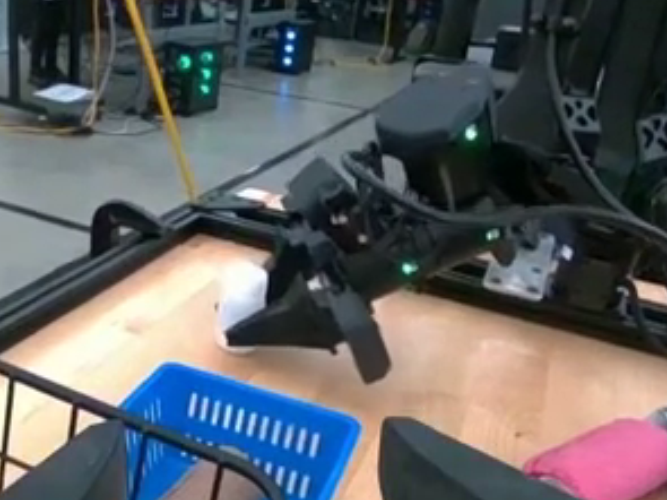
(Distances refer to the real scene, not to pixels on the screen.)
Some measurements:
The segment joining the spot at (x=380, y=372) and the spot at (x=564, y=279) has a length of 25.9 cm.
Along the camera's viewing axis, the spot at (x=417, y=322) is 62.6 cm out.
From the spot at (x=288, y=322) to the spot at (x=417, y=322) it is 15.5 cm.
The spot at (x=182, y=19) lies at a distance from the spot at (x=324, y=87) of about 127.1 cm.
Of the spot at (x=62, y=207) and the spot at (x=564, y=279), the camera is closer to the spot at (x=564, y=279).
The spot at (x=288, y=322) sits 50.7 cm from the camera.
